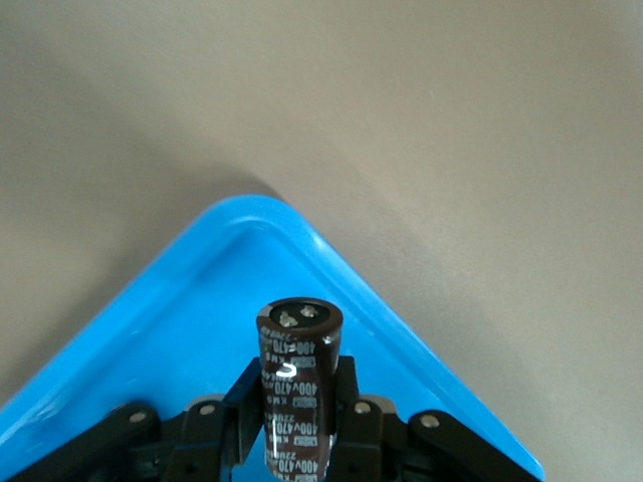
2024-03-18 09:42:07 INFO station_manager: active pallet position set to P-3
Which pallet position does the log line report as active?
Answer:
The log line reports the active pallet position as P-3.
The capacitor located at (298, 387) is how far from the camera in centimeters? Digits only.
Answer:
12.6
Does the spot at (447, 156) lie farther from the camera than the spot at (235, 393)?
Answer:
Yes.
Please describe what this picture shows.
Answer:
The picture shows a dark cylindrical component with pale printed markings between two black gripper fingers, above a blue tray on a plain beige-grey surface.
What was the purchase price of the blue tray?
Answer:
The purchase price of the blue tray cannot be determined from the photo.
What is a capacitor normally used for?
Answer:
A capacitor is normally used to store and release electrical charge in a circuit.
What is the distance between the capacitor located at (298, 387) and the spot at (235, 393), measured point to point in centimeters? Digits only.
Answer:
2.2
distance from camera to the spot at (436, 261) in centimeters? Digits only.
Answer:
26.3
